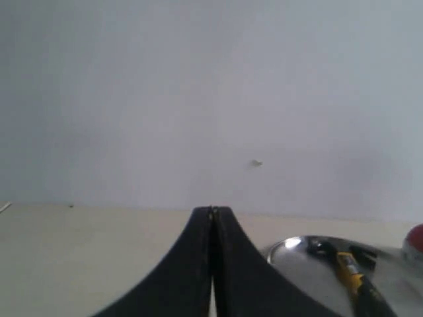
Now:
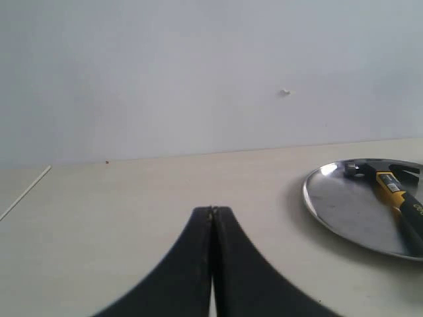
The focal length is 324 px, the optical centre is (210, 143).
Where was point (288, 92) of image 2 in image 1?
[260, 163]
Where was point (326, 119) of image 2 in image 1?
[294, 192]
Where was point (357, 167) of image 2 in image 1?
[319, 244]
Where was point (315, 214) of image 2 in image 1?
hidden
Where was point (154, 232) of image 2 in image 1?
[110, 289]
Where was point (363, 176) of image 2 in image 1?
[324, 254]
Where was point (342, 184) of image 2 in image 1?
[304, 260]
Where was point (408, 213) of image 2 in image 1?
[365, 298]
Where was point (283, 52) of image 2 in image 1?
[261, 125]
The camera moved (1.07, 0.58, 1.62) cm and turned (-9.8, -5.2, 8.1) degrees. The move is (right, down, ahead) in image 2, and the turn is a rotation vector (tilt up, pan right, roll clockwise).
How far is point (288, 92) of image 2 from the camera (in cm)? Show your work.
Same point in image 1: (260, 163)
Lens distortion: small
Corrected for the turn = (260, 163) rotated by (9.8, 5.2, -8.1) degrees = (289, 98)
Shift in y = 98 - 92 = 6 px, too small to triangulate
Depth ≈ 65.1 cm
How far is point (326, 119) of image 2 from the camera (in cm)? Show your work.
Same point in image 1: (294, 192)
Lens distortion: small
Corrected for the turn = (294, 192) rotated by (9.8, 5.2, -8.1) degrees = (328, 122)
Shift in y = 122 - 119 = 3 px, too small to triangulate
Depth ≈ 67.7 cm
